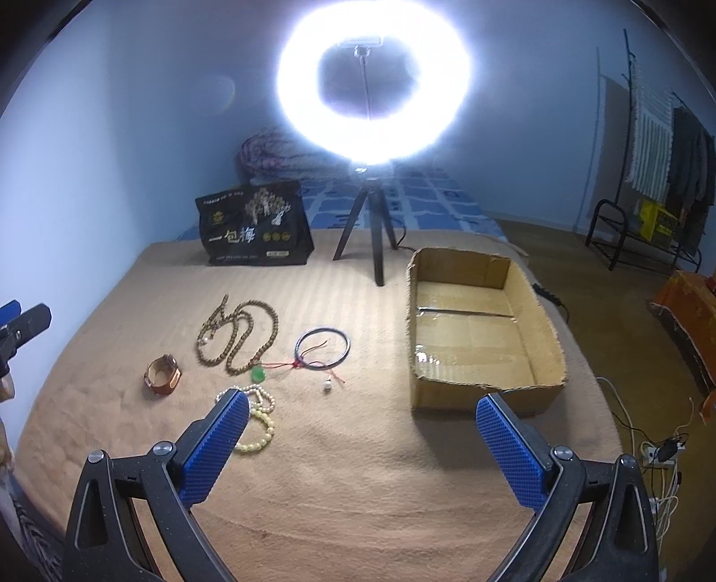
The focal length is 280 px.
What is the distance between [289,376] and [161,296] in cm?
36.8

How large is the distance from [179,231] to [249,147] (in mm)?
519

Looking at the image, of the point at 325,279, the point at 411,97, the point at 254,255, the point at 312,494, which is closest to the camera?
the point at 312,494

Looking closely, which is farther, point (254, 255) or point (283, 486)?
point (254, 255)

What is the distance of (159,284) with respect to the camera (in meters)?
0.49

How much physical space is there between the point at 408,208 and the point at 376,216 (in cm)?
40.9

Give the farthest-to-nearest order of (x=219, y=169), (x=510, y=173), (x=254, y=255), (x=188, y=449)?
(x=510, y=173)
(x=219, y=169)
(x=254, y=255)
(x=188, y=449)

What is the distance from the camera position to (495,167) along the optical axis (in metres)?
1.45

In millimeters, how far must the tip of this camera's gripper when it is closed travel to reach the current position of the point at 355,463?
151

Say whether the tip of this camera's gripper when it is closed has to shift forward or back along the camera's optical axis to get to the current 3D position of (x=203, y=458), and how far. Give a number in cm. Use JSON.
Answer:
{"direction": "back", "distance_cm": 6.2}

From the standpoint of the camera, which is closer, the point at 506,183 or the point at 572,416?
the point at 572,416

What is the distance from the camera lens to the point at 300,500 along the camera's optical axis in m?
0.20

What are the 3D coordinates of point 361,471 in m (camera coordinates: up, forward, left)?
(-0.150, 0.228, -0.001)

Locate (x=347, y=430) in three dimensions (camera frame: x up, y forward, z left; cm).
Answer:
(-12.1, 26.1, 1.4)

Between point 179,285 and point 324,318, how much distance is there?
0.34 metres

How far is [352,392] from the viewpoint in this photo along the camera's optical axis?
0.977 ft

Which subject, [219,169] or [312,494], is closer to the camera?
[312,494]

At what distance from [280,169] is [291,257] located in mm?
803

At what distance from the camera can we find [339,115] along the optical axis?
0.35 m

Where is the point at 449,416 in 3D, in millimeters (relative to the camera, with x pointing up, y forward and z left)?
(-112, 269, -95)

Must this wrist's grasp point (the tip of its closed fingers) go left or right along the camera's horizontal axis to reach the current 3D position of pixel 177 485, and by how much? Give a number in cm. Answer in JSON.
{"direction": "left", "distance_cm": 5.3}

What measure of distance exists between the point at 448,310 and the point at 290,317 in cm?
23.3

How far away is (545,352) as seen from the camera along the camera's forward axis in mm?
274

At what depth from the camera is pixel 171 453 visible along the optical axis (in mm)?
61

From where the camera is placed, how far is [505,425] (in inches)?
3.17

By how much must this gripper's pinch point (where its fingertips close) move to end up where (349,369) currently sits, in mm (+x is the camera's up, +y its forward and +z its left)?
(-33, 194, 15)

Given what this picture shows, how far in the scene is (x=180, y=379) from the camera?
1.002 ft
